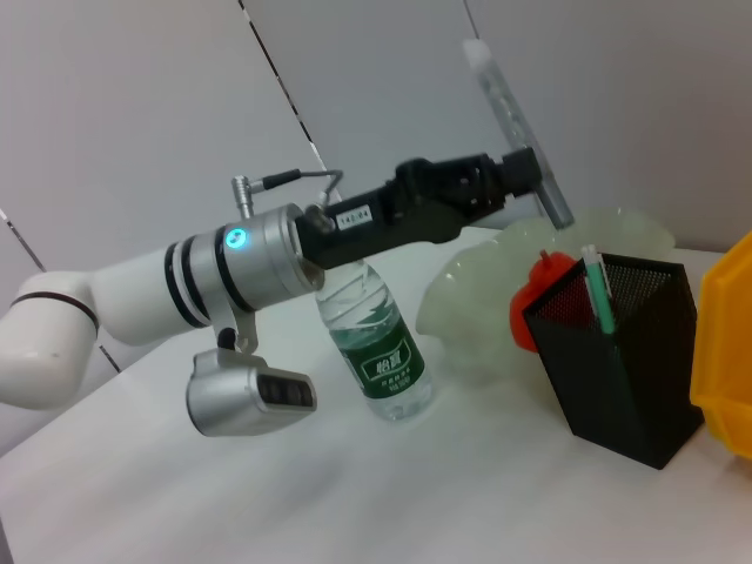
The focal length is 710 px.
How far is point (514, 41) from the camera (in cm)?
66.1
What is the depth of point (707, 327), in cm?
38.9
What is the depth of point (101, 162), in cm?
90.9
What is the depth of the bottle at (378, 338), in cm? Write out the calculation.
Physical span ≈ 5.7 cm
Edge pixels: (343, 356), (406, 325)
Span in pixels = √((406 − 343)² + (356 − 325)²) = 70 px
Depth = focal length × physical span ÷ span in pixels = 710 × 5.7 ÷ 70 = 57.8 cm
